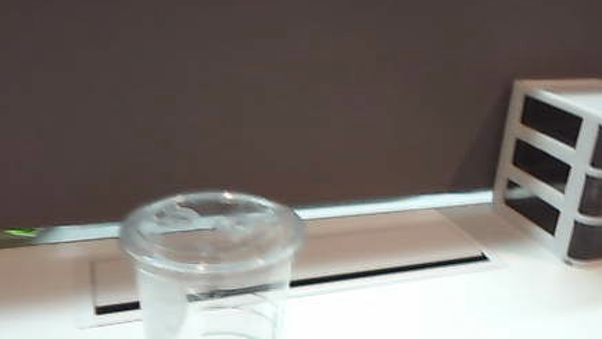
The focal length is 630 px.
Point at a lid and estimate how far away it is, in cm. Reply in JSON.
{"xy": [212, 228], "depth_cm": 33.1}
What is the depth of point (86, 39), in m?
0.524
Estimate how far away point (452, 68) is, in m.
0.667
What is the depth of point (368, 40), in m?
0.617
